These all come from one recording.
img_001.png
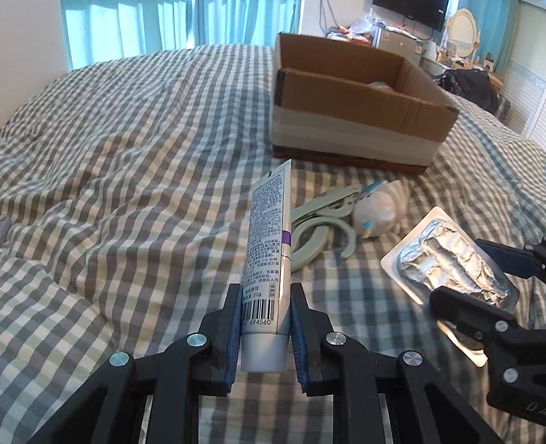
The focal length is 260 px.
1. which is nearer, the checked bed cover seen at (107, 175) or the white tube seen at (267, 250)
The white tube
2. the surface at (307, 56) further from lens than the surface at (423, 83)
Yes
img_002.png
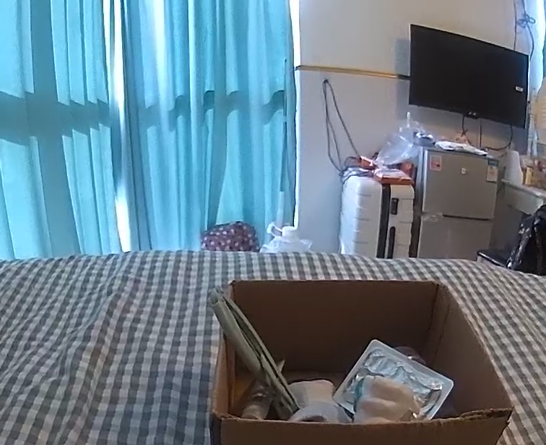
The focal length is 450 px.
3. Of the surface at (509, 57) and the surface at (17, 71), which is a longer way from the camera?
The surface at (509, 57)
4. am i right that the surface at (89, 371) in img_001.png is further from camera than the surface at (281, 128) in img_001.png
No
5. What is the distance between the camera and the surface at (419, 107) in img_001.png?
215 mm
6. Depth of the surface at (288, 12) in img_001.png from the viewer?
1620 mm
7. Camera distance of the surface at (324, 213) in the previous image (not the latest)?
219 mm
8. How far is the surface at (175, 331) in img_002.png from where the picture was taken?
507 mm
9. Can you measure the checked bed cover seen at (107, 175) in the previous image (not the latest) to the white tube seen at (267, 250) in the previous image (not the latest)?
227 mm
